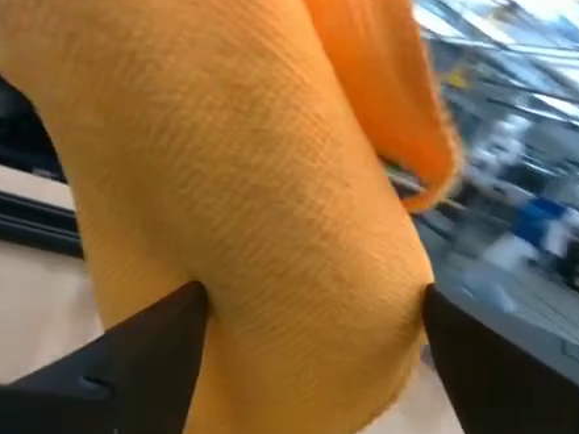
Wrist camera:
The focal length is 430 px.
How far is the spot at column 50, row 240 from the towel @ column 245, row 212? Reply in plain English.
In the real scene, the spot at column 50, row 240 and the towel @ column 245, row 212 are separated by 42.8 centimeters, point to point.

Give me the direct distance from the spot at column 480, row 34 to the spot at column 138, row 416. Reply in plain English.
The distance separating the spot at column 480, row 34 and the spot at column 138, row 416 is roughly 509.4 centimeters.

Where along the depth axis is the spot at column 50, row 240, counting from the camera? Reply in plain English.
The spot at column 50, row 240 appears at a camera distance of 44.2 centimeters.

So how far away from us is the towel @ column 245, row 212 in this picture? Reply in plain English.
The towel @ column 245, row 212 has a depth from the camera of 9.2 centimeters.

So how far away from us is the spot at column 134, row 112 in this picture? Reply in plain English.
The camera sees the spot at column 134, row 112 at a depth of 8.8 centimeters.

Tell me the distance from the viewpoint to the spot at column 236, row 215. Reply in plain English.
Relative to the camera, the spot at column 236, row 215 sits at a depth of 9.2 centimeters.

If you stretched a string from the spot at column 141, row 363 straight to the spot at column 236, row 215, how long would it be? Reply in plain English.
The vector from the spot at column 141, row 363 to the spot at column 236, row 215 has a length of 3.7 centimeters.

